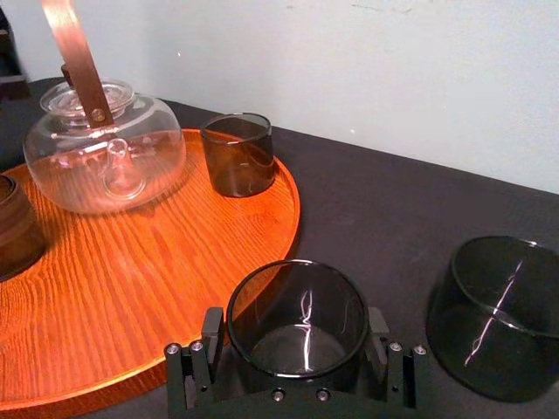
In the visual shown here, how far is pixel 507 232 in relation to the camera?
0.275m

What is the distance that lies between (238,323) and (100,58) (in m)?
0.678

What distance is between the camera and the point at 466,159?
0.357 m

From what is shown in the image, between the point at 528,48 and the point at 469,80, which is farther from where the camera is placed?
the point at 469,80

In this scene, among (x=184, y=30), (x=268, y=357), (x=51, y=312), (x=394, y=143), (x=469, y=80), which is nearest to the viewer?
(x=268, y=357)

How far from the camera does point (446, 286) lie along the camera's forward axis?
0.176 meters

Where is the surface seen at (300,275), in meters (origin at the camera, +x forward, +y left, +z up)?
(0.191, -0.010, -0.034)

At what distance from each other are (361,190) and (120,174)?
0.219 metres

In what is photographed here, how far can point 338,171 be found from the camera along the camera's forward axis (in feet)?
1.199

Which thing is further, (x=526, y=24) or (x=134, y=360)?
(x=526, y=24)

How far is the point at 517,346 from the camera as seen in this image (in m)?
0.147

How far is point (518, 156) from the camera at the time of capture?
0.329 meters

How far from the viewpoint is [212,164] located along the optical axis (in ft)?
1.046

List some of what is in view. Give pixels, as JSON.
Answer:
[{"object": "glass", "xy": [297, 301]}]

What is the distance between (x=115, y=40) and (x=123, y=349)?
584mm

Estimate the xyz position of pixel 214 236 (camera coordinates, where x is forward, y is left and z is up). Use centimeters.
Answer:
(28.8, 5.6, -1.8)

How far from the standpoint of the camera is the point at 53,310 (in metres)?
0.234

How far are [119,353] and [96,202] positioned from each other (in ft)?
0.483
